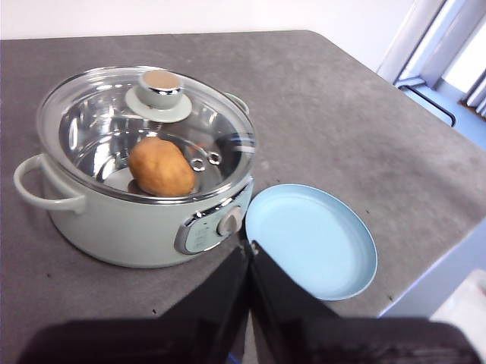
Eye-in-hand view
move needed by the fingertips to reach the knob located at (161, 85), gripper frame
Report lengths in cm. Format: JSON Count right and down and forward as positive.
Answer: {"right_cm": -8.9, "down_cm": -4.1, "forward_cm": 25.1}
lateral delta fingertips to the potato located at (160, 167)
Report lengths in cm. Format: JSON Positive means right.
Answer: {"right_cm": -10.1}
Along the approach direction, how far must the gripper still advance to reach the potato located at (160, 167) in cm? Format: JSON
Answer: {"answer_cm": 26.2}
